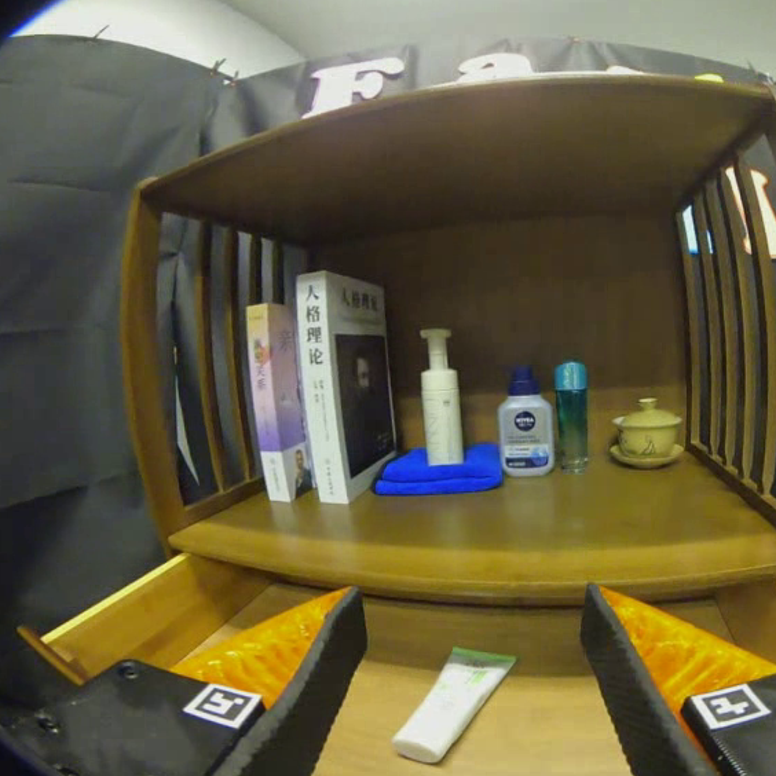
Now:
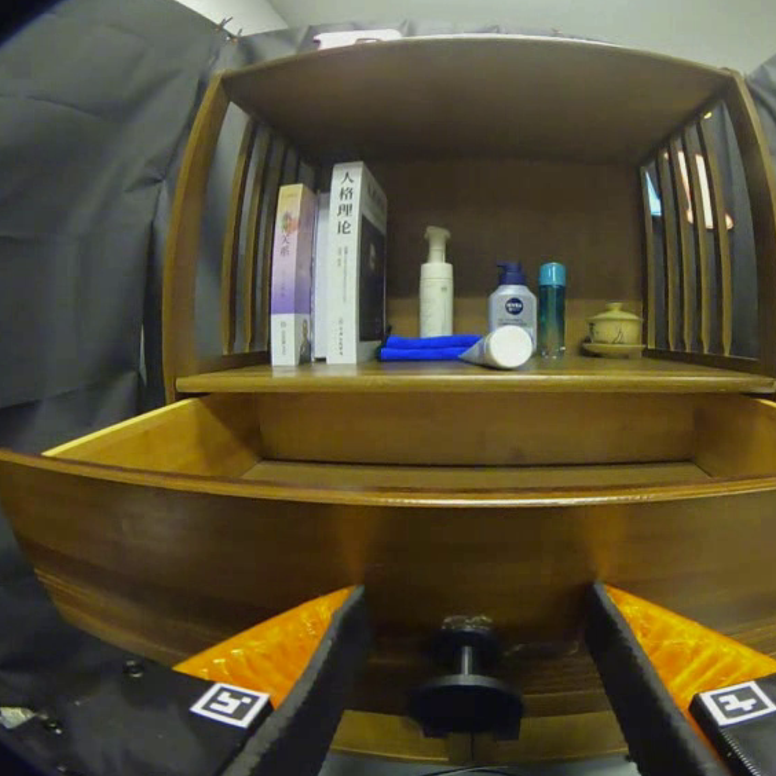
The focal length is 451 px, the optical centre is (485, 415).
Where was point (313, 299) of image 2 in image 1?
[301, 429]
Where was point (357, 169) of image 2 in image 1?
[320, 281]
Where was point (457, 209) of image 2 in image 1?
[466, 289]
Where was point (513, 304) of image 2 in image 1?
[524, 419]
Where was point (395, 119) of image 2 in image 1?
[366, 199]
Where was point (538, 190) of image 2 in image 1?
[558, 257]
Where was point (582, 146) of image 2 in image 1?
[602, 199]
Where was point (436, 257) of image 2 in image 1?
[438, 364]
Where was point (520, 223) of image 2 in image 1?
[540, 299]
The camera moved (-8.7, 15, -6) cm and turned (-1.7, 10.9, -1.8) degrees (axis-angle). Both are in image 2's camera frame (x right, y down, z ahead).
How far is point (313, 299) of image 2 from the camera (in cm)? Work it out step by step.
In image 1: (301, 429)
Lens distortion: too large to triangulate
Depth by eye: about 48.2 cm
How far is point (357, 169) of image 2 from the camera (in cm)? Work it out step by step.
In image 1: (320, 281)
Lens distortion: too large to triangulate
Depth by eye: about 43.2 cm
